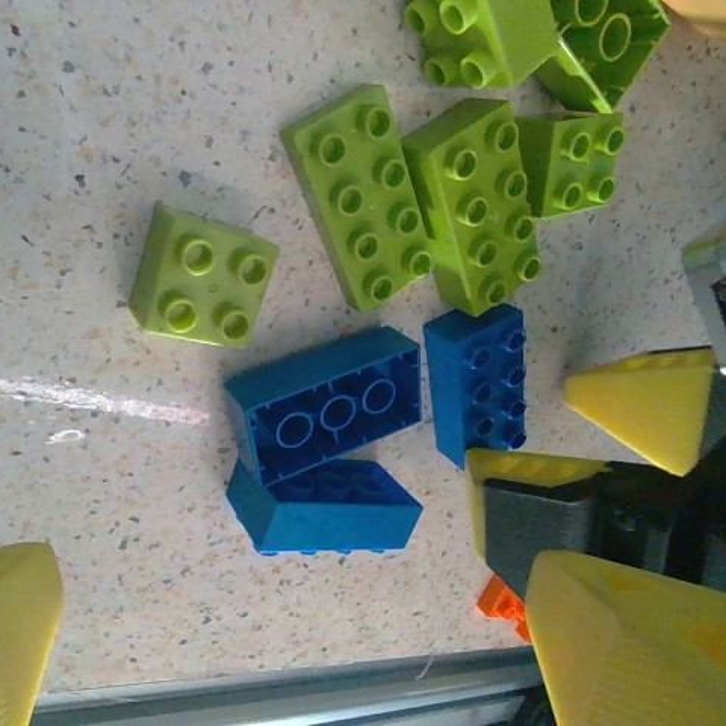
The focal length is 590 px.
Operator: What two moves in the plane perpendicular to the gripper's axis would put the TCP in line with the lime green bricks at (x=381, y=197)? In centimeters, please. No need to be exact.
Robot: right: 3 centimeters; up: 4 centimeters
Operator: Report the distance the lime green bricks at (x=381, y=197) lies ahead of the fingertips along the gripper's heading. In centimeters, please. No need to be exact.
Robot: 12 centimeters
